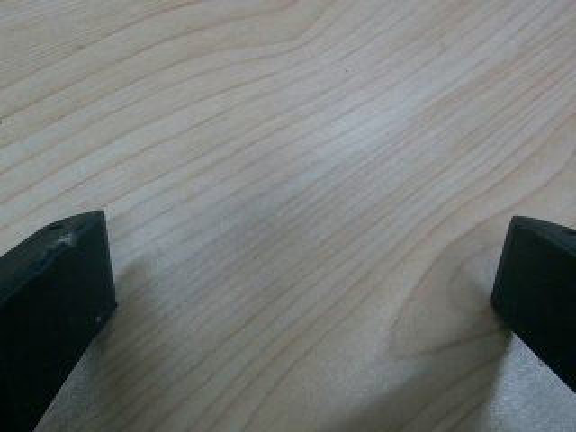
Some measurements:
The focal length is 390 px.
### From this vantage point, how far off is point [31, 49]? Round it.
13 centimetres or so.

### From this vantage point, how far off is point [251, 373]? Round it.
9 centimetres or so.

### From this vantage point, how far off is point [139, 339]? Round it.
9 centimetres or so.

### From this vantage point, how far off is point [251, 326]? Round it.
9 centimetres or so.

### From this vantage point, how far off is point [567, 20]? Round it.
14 centimetres or so.

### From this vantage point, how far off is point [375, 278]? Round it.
10 centimetres or so.

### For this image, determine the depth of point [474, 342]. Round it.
I'd say 9 centimetres.

